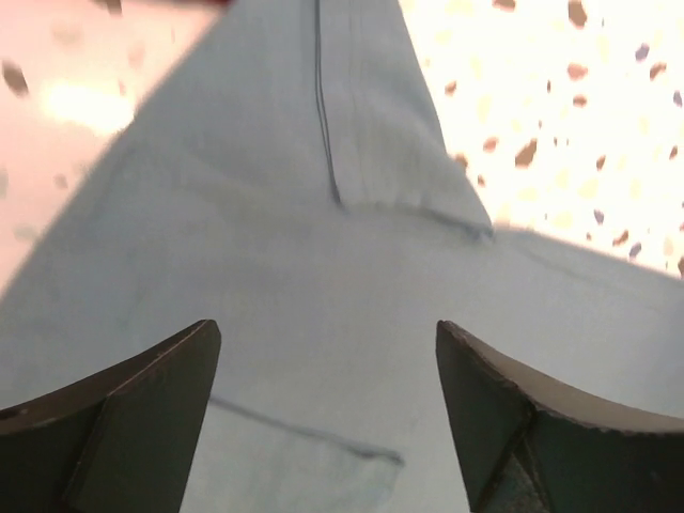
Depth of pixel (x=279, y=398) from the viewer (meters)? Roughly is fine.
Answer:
0.27
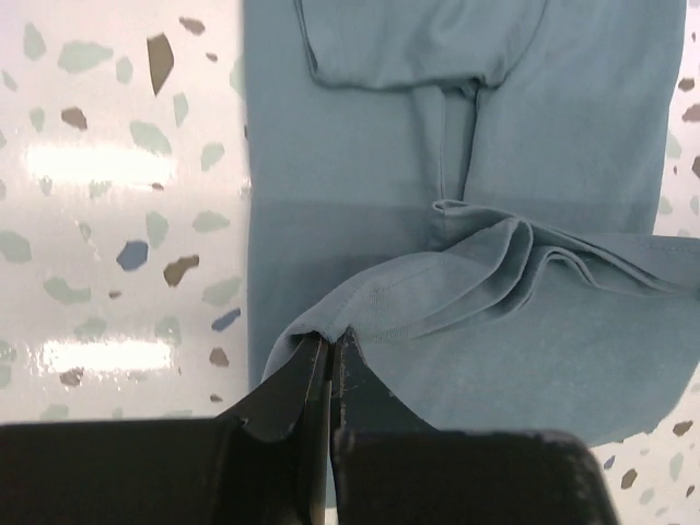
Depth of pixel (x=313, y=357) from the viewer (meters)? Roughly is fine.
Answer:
0.11
